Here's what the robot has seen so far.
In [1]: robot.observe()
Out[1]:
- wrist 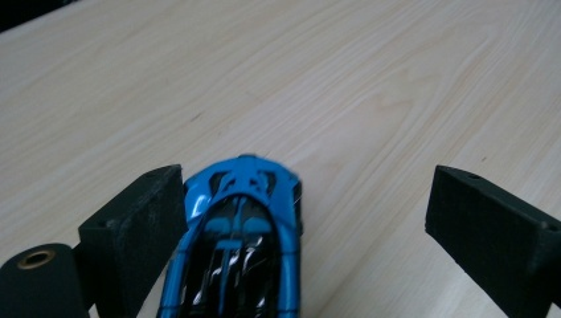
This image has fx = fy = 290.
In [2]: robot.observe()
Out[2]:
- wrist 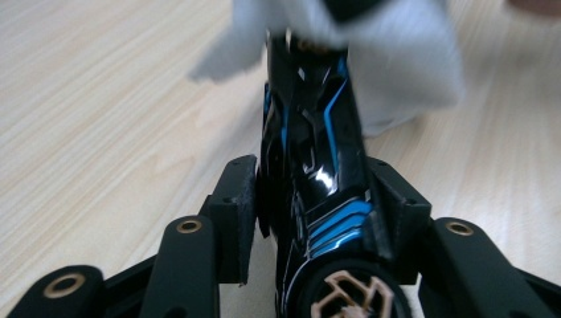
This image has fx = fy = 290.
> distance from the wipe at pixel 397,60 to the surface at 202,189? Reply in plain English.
The distance separating the wipe at pixel 397,60 and the surface at 202,189 is roughly 4.3 inches.
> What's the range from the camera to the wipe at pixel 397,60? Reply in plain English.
The distance from the camera to the wipe at pixel 397,60 is 3.9 inches.
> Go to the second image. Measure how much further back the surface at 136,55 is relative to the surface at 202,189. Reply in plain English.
Behind the surface at 202,189, at a greater camera distance, sits the surface at 136,55, by 3.0 inches.
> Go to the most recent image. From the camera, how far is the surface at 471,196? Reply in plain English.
The scene depth at the surface at 471,196 is 5.3 inches.
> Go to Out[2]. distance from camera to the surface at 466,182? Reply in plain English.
The scene depth at the surface at 466,182 is 5.4 inches.
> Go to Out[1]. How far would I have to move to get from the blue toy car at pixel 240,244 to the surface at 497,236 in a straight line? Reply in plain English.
Going straight from the blue toy car at pixel 240,244 to the surface at 497,236 covers 3.7 inches.
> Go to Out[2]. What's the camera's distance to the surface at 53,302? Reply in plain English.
The surface at 53,302 sits 1.9 inches from the camera.
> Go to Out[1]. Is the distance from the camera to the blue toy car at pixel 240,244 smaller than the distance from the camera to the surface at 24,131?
yes
